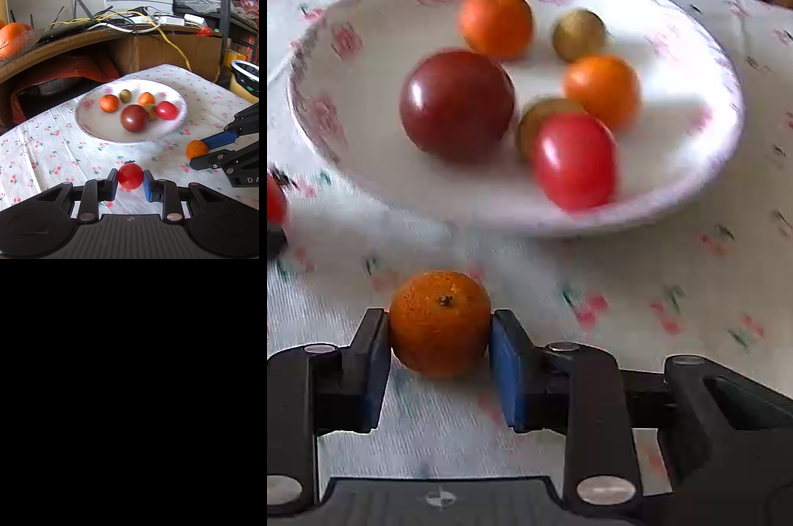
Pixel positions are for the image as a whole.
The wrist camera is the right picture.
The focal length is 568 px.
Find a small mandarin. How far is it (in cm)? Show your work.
Pixel: (438, 325)
Edges: (439, 270), (439, 381)
Size in the image = 381 - 270 = 111 px
True size ~ 2.9 cm
Distance = focal length * true size / size in the image = 568 * 2.9 / 111 = 14.8 cm
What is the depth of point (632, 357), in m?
0.163
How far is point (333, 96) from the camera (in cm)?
22.4
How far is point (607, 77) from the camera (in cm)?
20.7
